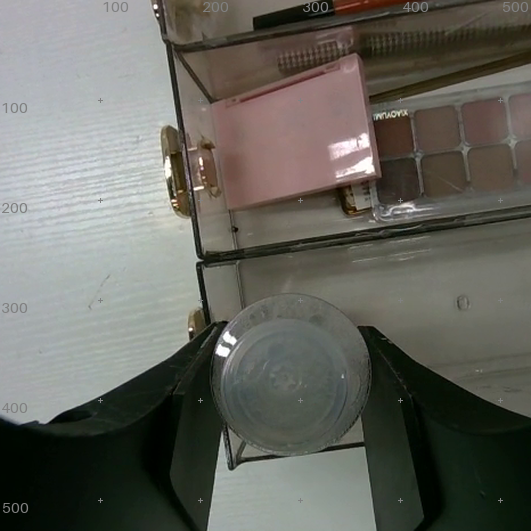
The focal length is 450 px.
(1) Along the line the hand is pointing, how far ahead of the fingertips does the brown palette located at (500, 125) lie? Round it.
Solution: 4 inches
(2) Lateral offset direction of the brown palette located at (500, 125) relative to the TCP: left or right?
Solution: Right
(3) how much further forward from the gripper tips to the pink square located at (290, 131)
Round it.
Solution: 4 inches
